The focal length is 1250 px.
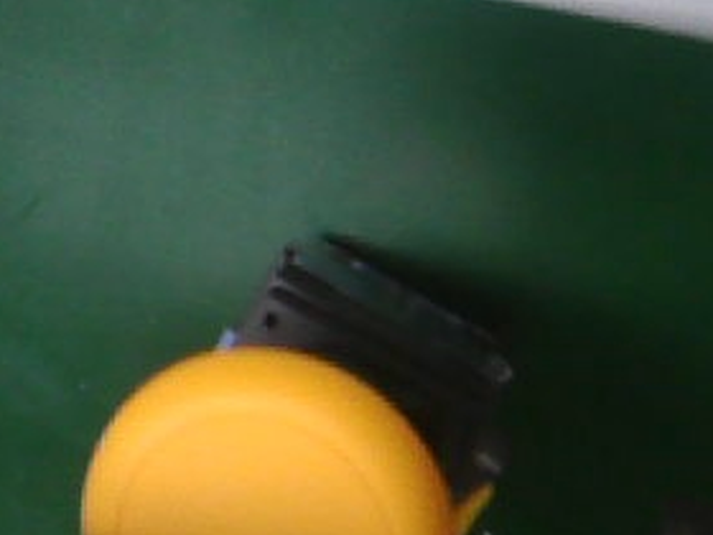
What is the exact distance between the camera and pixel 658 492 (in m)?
0.194

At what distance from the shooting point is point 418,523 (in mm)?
128

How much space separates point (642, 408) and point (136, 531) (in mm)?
90

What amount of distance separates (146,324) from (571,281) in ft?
0.221

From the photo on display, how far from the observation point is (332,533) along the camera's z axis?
0.127m

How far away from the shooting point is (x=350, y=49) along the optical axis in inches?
7.54

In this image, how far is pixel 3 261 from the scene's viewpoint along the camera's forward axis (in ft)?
0.674

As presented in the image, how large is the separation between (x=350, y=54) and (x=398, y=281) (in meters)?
0.035

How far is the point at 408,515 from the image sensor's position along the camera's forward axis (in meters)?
0.127

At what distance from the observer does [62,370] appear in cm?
20.7

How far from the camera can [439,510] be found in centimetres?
13.0

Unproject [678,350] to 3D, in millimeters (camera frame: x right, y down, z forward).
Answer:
(47, 12, 191)

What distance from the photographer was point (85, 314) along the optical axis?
0.205 meters

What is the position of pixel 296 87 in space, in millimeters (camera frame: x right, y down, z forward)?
(-9, -28, 194)

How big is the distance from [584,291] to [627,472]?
0.028 meters

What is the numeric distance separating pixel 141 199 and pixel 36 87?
2.5cm

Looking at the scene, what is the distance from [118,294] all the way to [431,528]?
0.091m

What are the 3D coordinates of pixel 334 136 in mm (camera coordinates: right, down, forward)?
(-3, -20, 194)
